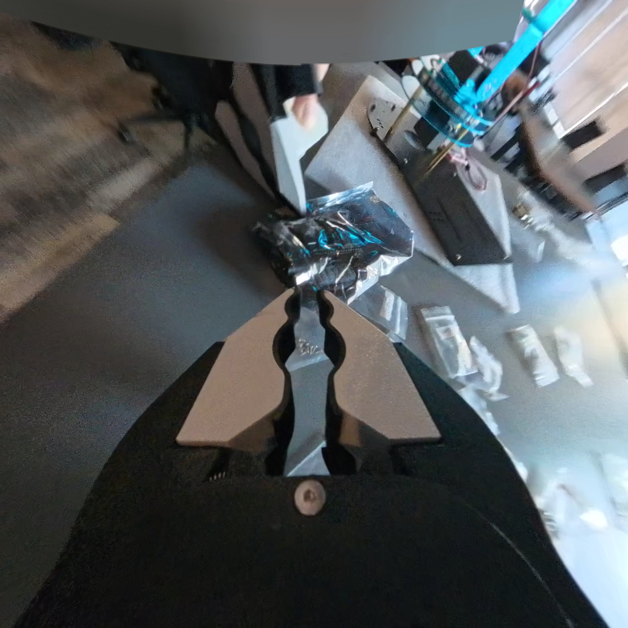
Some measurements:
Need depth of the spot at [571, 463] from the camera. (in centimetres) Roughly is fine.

24 cm

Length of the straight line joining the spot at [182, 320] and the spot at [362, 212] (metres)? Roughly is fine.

0.18 m

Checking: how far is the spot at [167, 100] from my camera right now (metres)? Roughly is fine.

1.50 m

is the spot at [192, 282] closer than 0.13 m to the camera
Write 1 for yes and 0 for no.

0

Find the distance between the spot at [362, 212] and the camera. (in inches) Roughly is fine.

9 in

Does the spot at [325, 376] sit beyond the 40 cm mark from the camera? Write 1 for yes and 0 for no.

0

